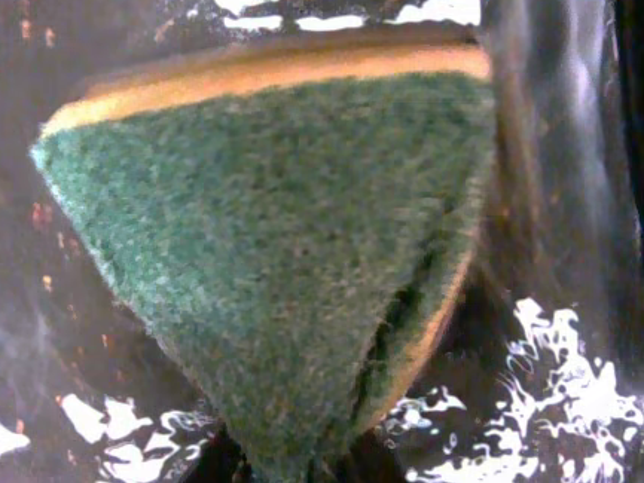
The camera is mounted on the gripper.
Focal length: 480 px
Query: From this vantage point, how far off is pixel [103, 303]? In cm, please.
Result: Estimated at 8.6 cm.
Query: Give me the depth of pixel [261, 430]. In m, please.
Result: Its depth is about 0.075 m.
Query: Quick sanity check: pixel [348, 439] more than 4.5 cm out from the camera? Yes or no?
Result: yes
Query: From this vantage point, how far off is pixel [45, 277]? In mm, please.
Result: About 85 mm.
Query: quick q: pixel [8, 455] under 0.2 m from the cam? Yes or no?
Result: yes
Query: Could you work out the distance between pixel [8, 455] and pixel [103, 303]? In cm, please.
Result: They're about 4.4 cm apart.
